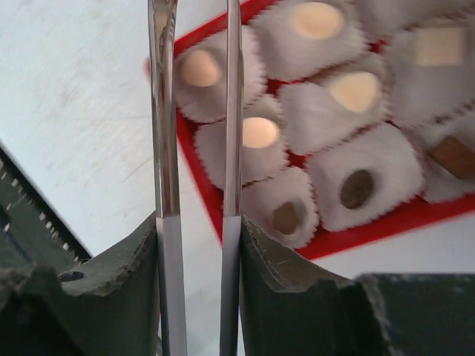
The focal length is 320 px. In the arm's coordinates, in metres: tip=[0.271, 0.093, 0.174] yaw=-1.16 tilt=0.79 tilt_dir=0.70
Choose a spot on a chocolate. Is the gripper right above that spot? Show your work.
Chocolate: at (452, 155)
Where the gripper would land: (198, 216)
Gap right in the picture ≈ 0.161 m
Gap up in the picture ≈ 0.020 m
Picture right, in the arm's axes = (cos(yaw), sin(yaw)) = (cos(-1.16), sin(-1.16)) = (0.399, -0.917)
Picture up, in the arm's axes = (-sin(yaw), cos(yaw)) = (0.917, 0.399)
Move = gap right * picture right + gap up * picture up = 0.161 * (0.399, -0.917) + 0.020 * (0.917, 0.399) = (0.083, -0.140) m
Target = tip + move = (0.271, 0.093) + (0.083, -0.140) = (0.354, -0.047) m
Length of the move = sqrt(0.083^2 + (-0.140)^2) = 0.163 m
Lined up (within 0.02 m)? 0.163 >= 0.02, so no
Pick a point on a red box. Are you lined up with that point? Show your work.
Red box: at (418, 213)
Where the gripper would land: (198, 216)
Gap right in the picture ≈ 0.137 m
Gap up in the picture ≈ -0.024 m
Picture right, in the arm's axes = (cos(yaw), sin(yaw)) = (cos(-1.16), sin(-1.16)) = (0.399, -0.917)
Picture up, in the arm's axes = (-sin(yaw), cos(yaw)) = (0.917, 0.399)
Move = gap right * picture right + gap up * picture up = 0.137 * (0.399, -0.917) + (-0.024) * (0.917, 0.399) = (0.033, -0.135) m
Target = tip + move = (0.271, 0.093) + (0.033, -0.135) = (0.304, -0.042) m
Length of the move = sqrt(0.033^2 + (-0.135)^2) = 0.139 m
Lined up (within 0.02 m)? 0.139 >= 0.02, so no
